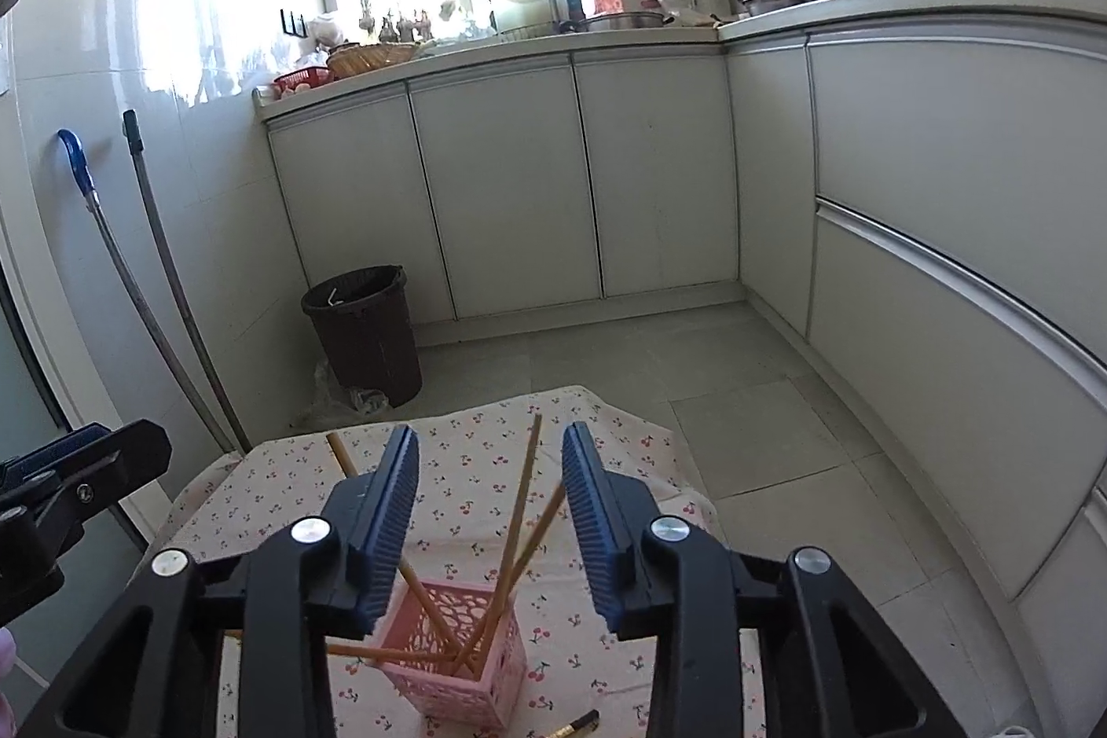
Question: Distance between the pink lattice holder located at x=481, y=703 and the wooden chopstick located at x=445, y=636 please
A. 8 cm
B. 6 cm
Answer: B

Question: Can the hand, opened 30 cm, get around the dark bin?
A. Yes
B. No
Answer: A

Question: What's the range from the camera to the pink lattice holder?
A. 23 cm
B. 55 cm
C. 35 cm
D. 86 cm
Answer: A

